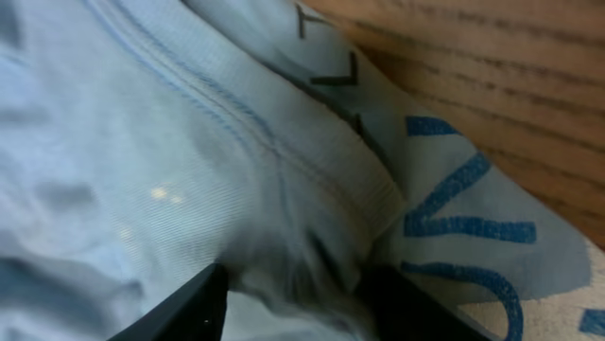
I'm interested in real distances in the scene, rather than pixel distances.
Query: how far is it the spot at pixel (173, 286) to the spot at pixel (590, 170)
Result: Around 13.8 cm
Query: Range to the spot at pixel (30, 23)?
Result: Around 11.2 cm
Query: What is the depth value of the spot at pixel (186, 170)?
Result: Around 10.3 cm
